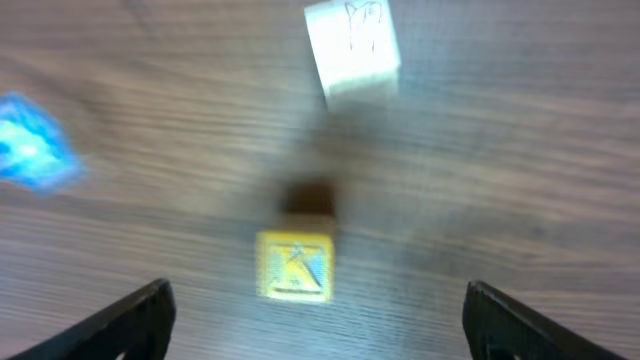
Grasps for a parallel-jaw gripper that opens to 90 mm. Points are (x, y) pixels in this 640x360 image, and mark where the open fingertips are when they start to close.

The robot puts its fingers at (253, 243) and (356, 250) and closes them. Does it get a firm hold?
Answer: Yes

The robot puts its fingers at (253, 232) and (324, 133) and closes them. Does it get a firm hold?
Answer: No

